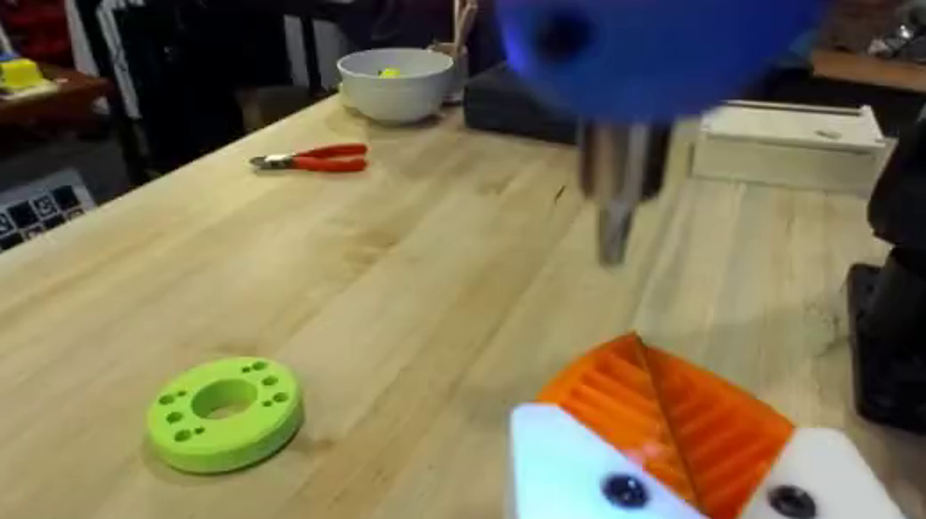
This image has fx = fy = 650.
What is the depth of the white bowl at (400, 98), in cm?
83.2
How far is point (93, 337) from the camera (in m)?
0.482
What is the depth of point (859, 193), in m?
0.690
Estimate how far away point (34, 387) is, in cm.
43.5
